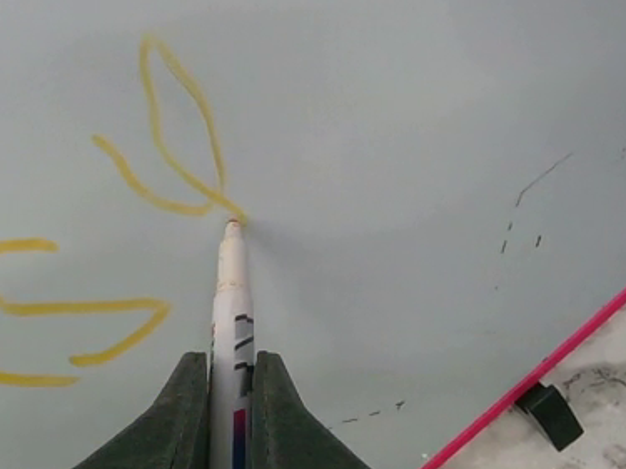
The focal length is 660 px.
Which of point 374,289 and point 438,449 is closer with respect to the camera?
point 374,289

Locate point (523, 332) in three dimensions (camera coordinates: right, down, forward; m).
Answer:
(0.077, 0.036, 0.244)

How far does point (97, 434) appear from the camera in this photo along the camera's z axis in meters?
0.197

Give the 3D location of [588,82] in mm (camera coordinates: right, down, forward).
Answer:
(84, -46, 211)

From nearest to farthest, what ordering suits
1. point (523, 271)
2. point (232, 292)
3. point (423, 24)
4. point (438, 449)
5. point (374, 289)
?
1. point (232, 292)
2. point (423, 24)
3. point (374, 289)
4. point (523, 271)
5. point (438, 449)

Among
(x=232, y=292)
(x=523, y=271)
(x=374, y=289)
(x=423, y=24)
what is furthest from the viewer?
(x=523, y=271)

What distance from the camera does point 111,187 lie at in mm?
170

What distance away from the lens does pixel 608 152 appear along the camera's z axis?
0.225 meters

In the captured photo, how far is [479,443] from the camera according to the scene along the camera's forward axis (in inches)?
11.02

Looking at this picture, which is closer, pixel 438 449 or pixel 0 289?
pixel 0 289

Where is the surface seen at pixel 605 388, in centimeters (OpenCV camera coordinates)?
(12.1, 6.4, 27.6)

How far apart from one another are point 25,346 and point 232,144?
3.21 inches

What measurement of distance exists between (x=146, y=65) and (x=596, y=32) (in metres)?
0.134

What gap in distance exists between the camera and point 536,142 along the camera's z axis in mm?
212

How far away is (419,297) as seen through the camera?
0.717 ft

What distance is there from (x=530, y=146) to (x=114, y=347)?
0.465 ft

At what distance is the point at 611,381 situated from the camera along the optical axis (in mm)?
276

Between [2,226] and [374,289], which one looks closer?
[2,226]

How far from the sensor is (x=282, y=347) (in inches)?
8.17

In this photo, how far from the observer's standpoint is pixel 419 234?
0.686 ft

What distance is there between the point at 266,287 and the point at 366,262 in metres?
0.033

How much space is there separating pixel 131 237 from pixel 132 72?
0.144 feet

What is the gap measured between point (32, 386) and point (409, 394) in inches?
5.04
